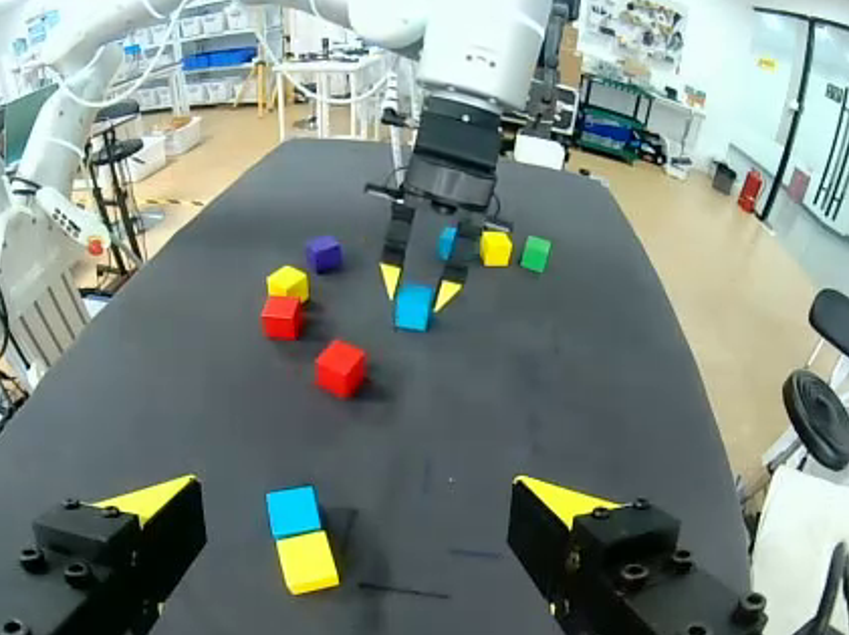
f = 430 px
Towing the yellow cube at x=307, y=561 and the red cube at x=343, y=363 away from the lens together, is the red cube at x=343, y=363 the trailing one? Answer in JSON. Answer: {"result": "no"}
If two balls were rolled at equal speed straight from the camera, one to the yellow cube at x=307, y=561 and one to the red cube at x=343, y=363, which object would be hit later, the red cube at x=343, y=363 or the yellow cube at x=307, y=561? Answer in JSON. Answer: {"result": "the red cube"}
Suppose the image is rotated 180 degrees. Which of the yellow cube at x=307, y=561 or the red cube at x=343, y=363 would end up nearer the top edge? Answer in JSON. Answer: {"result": "the yellow cube"}
